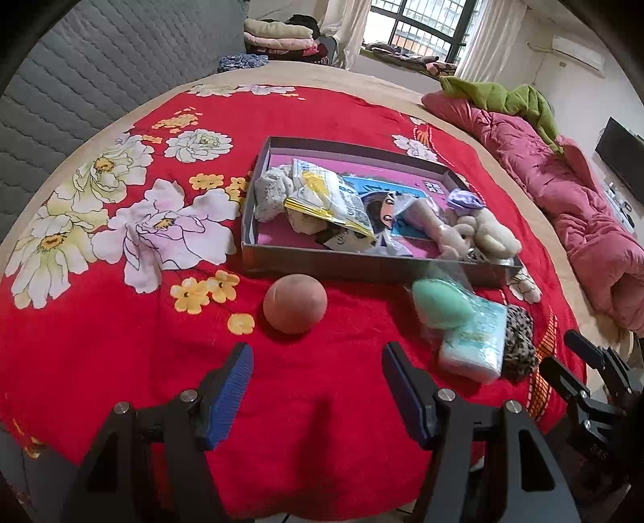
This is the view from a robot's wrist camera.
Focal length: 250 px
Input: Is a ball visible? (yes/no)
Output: yes
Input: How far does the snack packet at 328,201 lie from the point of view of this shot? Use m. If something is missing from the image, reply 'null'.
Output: around 0.187 m
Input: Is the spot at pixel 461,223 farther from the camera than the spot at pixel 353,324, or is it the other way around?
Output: the spot at pixel 461,223
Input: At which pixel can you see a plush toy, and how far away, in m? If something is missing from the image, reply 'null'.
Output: 489,235, 0.192 m
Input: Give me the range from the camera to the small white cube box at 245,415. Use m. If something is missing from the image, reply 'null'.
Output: null
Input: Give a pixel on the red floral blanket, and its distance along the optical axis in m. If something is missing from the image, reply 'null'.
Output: 121,362, 0.125 m
